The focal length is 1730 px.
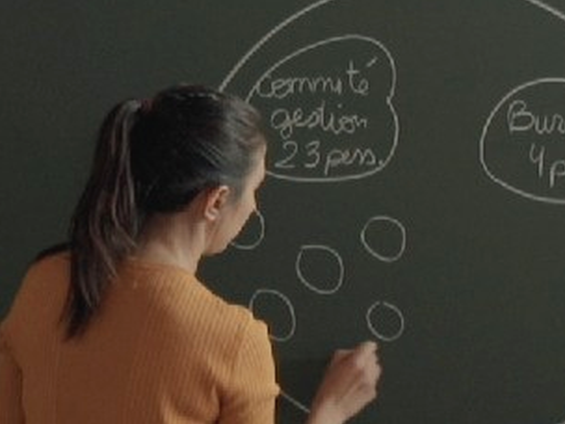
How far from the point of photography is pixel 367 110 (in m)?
3.00

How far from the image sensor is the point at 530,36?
3.03 metres

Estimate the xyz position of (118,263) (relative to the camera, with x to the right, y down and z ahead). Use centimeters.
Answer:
(-22, 7, 233)

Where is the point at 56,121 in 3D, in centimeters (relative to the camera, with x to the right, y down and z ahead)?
(-38, -15, 294)

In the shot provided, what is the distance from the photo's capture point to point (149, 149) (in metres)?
2.36

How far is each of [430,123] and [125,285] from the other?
34.2 inches

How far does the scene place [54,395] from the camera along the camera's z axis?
7.64ft

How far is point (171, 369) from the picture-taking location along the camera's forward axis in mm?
2292

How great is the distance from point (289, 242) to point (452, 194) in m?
0.29

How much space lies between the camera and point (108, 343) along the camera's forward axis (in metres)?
2.30

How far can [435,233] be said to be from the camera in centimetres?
301

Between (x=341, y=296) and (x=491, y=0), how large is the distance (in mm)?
562

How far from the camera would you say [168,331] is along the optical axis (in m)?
2.30

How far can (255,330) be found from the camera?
2377 mm

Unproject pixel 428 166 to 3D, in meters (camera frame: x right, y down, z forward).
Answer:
(0.24, -0.08, 3.01)

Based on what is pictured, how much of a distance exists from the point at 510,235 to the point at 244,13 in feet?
1.92

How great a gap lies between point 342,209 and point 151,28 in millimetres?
447
